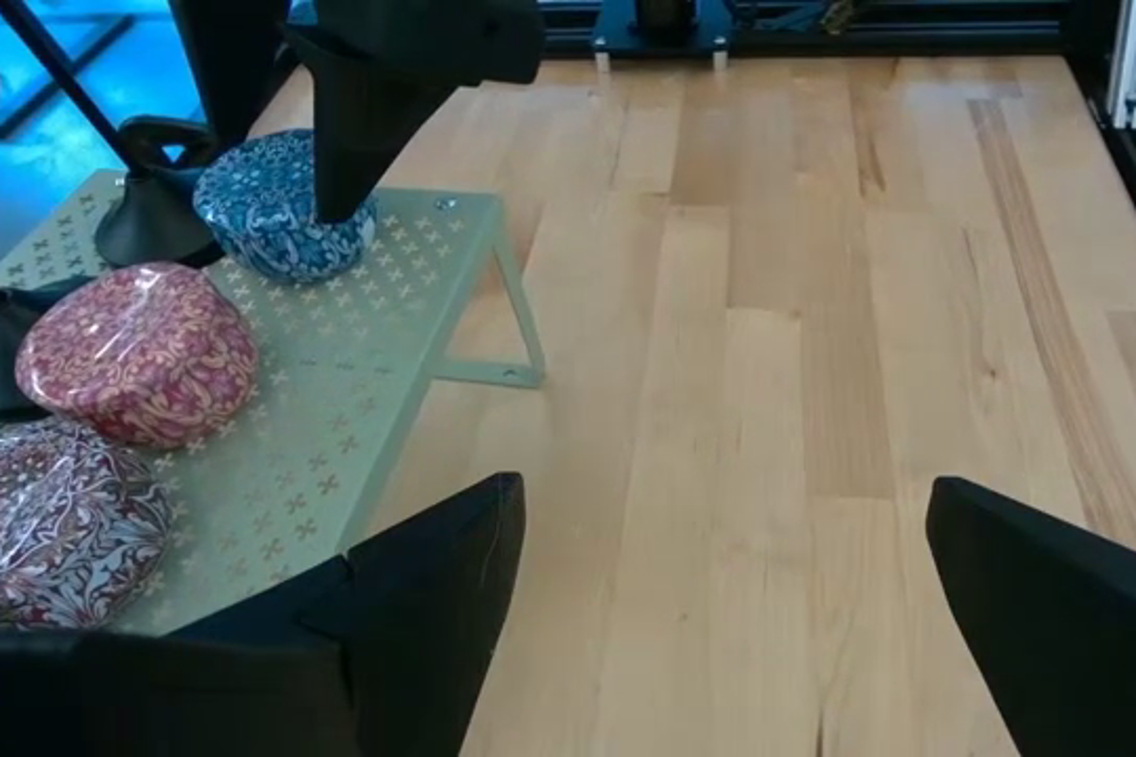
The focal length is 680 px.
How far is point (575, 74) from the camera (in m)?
0.625
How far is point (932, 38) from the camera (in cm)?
60.0
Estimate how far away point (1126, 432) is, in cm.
37.6
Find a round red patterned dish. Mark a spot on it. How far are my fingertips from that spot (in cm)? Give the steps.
Where the fingertips would meet: at (723, 503), depth ≈ 11.0 cm
Round red patterned dish: at (137, 356), depth ≈ 21.3 cm
Ahead = object depth - fingertip depth = 21.3 - 11.0 = 10.3 cm
Right of the fingertips ≈ -17.5 cm
Down from the fingertips ≈ -2.8 cm
Straight-line distance = √(ahead² + right² + down²) = √(10.3² + (-17.5)² + (-2.8)²) = 20.5 cm
